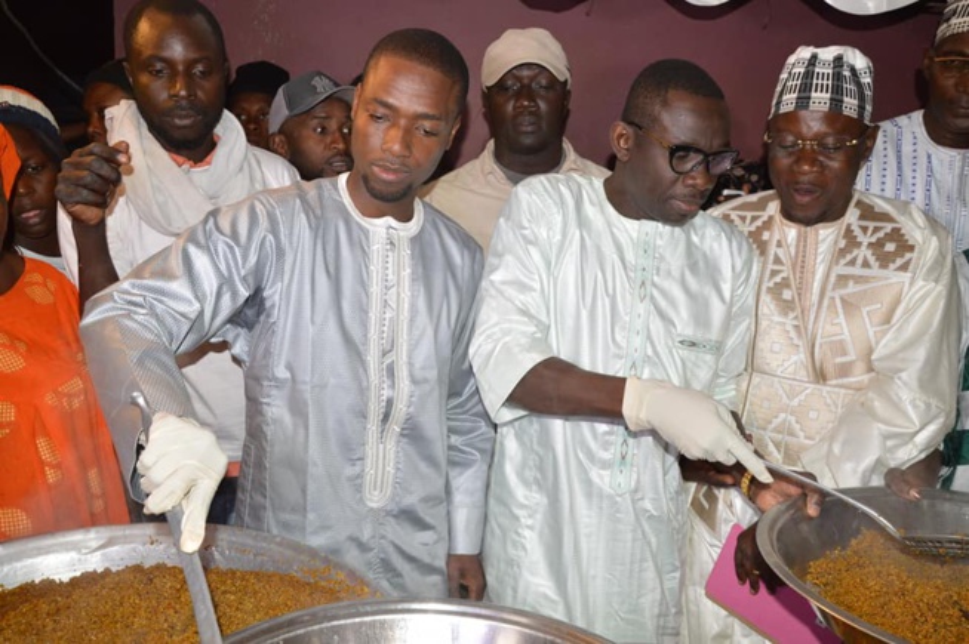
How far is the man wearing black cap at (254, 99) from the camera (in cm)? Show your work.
Endpoints: (274, 63), (251, 143)
True size ~ 32.1 cm
Size in pixels = sqrt((274 - 251)**2 + (143 - 63)**2) = 83 px
Focal length ~ 930 px
Distance = focal length * true size / size in pixels = 930 * 32.1 / 83 = 359.7 cm
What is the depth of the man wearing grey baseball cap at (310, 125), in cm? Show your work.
Endpoints: (309, 70), (309, 180)
True size ~ 35.6 cm
Size in pixels = 180 - 70 = 110 px
Distance = focal length * true size / size in pixels = 930 * 35.6 / 110 = 301.0 cm
